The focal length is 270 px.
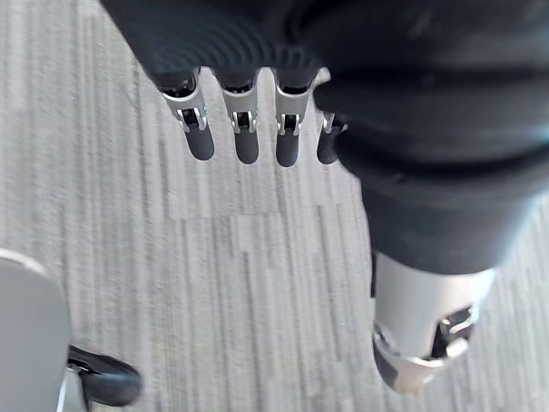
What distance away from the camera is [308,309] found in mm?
678

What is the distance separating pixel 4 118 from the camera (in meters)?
0.46

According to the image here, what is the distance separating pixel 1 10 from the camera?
47.0 cm

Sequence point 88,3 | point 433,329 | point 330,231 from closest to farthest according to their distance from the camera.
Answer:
1. point 433,329
2. point 88,3
3. point 330,231

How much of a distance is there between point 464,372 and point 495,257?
1.21 metres

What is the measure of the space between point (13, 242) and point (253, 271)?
1.373 feet

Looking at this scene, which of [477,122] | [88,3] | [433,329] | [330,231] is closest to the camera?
[477,122]

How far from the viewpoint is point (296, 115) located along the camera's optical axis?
0.14 m

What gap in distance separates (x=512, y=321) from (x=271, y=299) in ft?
4.03

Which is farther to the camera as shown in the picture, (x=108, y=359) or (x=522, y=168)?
(x=108, y=359)

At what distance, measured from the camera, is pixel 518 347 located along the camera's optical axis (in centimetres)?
119.0

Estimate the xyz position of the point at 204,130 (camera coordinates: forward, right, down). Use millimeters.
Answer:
(157, -39, -43)

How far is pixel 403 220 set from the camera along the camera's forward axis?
7.8 centimetres

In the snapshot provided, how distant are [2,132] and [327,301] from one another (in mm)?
733

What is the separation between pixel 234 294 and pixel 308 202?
29.8 centimetres

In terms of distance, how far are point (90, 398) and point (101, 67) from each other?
584 mm

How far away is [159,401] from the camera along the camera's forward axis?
1.619 feet

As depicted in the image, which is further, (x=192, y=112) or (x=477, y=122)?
(x=192, y=112)

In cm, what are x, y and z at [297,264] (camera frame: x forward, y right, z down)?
(67.9, 5.7, 14.5)

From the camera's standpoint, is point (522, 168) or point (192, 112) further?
point (192, 112)

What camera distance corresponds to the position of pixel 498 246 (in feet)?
0.26

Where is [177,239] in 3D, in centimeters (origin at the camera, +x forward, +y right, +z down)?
(55.2, -19.4, 6.6)

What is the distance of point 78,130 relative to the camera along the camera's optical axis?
1.647 feet
